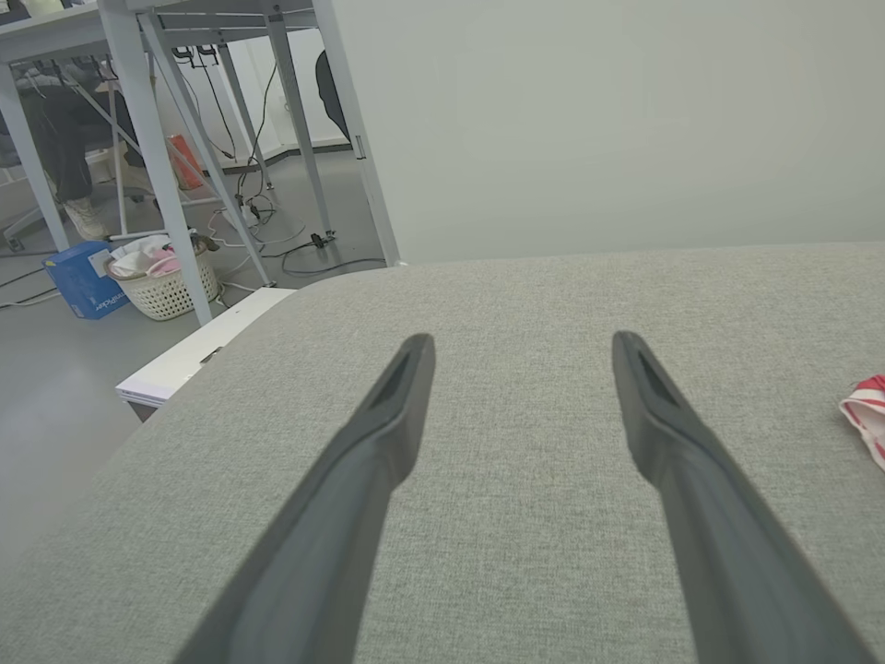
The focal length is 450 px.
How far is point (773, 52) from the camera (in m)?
0.530
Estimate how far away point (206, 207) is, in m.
2.401
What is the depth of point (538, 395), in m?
0.287
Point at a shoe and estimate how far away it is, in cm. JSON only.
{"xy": [81, 210], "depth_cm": 215.0}
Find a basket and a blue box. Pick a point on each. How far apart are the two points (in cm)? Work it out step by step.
Basket: pixel (159, 293), depth ≈ 127.6 cm
Blue box: pixel (88, 289), depth ≈ 137.9 cm
Gap in the image plane ≈ 32.2 cm
Depth gap = 137.9 - 127.6 = 10.3 cm
Distance = sqrt(gap in the image plane^2 + depth gap^2) = sqrt(32.2^2 + 10.3^2) = 33.8 cm
